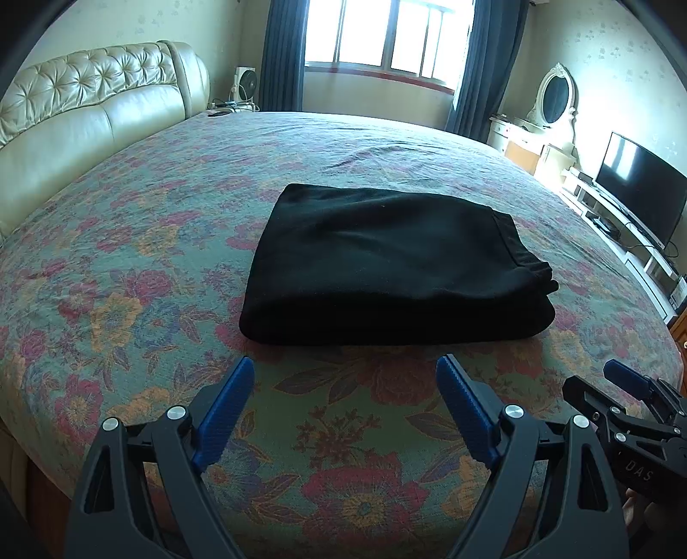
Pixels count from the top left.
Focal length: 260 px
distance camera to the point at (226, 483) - 120 mm.
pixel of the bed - (128, 257)
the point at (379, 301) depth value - 184 mm.
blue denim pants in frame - False.
